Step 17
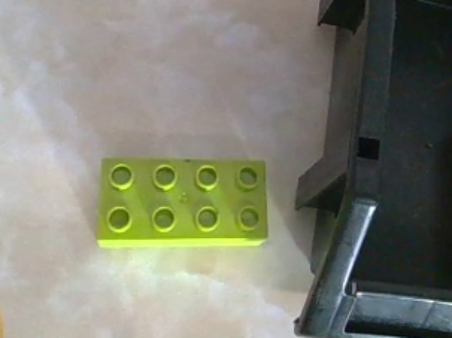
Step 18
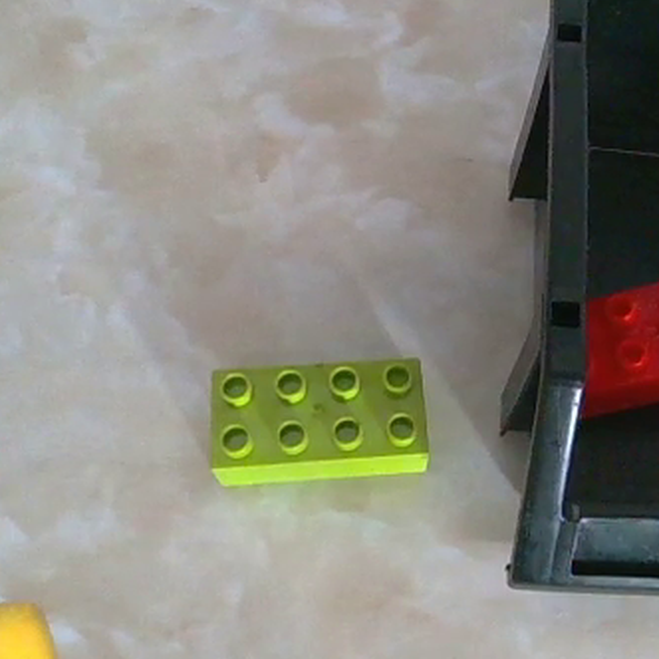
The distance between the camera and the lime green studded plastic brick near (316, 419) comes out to 0.23 m.
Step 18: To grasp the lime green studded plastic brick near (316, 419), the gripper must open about 0.03 m.
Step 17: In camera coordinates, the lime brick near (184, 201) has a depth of 0.22 m.
